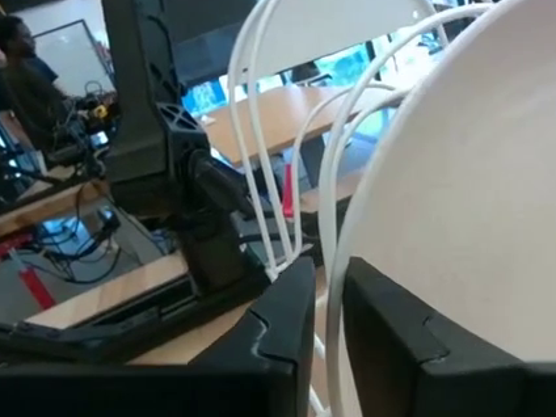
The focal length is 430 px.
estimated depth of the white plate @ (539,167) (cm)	15
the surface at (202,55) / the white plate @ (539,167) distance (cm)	385
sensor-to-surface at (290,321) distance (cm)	7
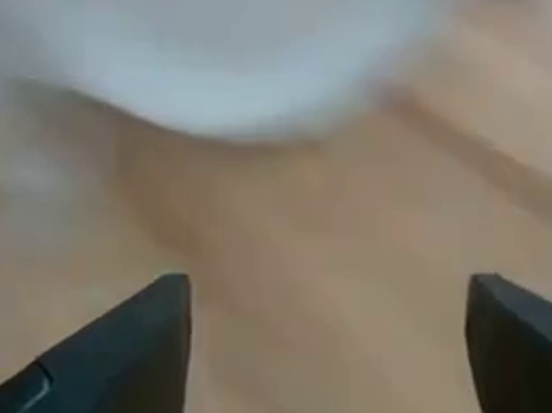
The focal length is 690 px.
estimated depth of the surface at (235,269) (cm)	25
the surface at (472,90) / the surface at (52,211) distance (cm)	18
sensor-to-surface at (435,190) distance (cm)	25
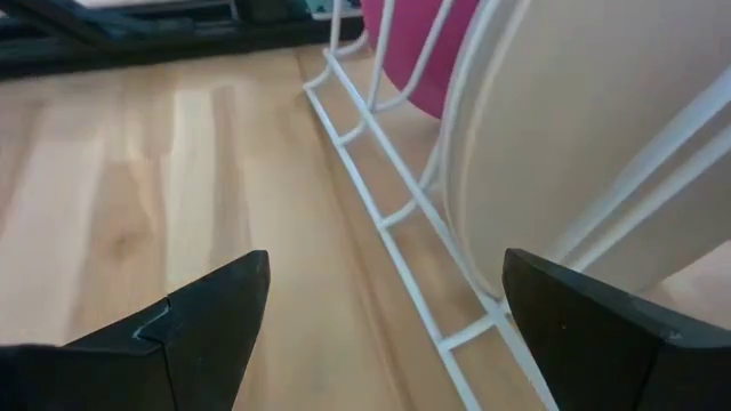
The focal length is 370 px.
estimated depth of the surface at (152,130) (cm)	26
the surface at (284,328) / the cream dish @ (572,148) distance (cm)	14
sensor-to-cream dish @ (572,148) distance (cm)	11
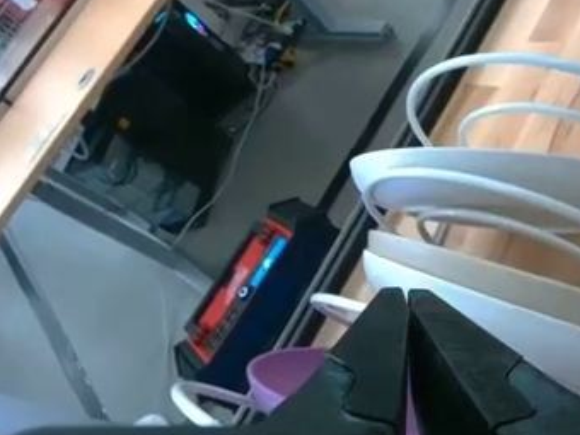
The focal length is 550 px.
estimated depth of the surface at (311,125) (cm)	225
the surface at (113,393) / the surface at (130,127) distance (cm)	105
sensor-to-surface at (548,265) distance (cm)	39
